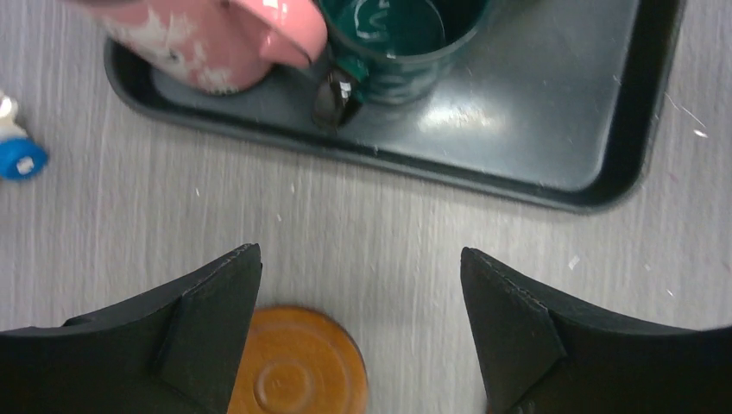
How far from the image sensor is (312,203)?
9.89 inches

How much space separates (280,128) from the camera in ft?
0.81

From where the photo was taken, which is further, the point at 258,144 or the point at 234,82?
the point at 258,144

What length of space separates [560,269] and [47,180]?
35.3 cm

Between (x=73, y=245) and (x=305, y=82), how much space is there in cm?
19.1

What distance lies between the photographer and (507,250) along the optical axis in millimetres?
254

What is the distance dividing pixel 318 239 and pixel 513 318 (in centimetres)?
17.0

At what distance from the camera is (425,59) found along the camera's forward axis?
165mm

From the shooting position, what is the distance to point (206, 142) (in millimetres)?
250

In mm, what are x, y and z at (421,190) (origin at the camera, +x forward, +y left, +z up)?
(252, -38, 13)

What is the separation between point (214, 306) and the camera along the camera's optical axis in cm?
10.6

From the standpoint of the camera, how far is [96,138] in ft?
0.81

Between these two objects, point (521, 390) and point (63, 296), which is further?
point (63, 296)

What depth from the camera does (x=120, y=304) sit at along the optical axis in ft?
0.28

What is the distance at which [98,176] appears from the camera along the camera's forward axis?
0.815 ft

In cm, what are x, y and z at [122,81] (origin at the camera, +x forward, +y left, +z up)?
(22.8, 15.1, 7.9)

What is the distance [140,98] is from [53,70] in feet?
0.24

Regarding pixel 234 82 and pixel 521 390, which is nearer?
pixel 521 390

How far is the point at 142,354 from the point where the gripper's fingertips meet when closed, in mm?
88

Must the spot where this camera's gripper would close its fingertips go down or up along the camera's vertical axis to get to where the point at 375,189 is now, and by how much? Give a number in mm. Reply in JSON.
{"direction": "up", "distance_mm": 31}

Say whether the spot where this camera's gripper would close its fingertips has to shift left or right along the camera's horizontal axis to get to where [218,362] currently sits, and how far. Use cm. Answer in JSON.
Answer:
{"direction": "left", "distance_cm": 4.1}

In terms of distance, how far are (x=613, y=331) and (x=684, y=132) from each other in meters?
0.27

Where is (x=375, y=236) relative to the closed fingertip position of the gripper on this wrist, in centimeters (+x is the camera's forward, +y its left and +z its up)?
(10.3, -0.9, -0.1)

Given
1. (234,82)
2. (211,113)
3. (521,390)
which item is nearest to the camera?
(521,390)

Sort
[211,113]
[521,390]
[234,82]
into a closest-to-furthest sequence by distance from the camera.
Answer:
1. [521,390]
2. [234,82]
3. [211,113]

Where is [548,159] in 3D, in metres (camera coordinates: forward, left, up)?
(0.253, -0.124, 0.034)
